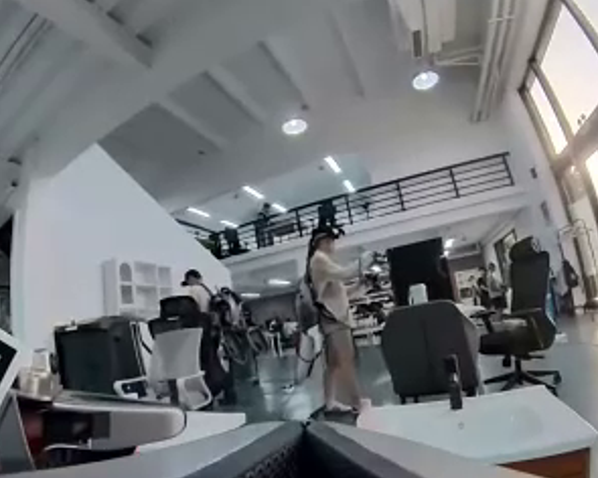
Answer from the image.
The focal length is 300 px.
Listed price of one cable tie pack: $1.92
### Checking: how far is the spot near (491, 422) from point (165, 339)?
about 2.22 m

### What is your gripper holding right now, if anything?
Nothing that can be seen

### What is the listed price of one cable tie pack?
The listed price of one cable tie pack is $1.92.

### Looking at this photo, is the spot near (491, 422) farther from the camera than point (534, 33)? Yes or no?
no

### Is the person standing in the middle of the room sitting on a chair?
No, that person is standing.

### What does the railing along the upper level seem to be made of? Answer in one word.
Metal

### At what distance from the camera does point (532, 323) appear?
about 1.70 m

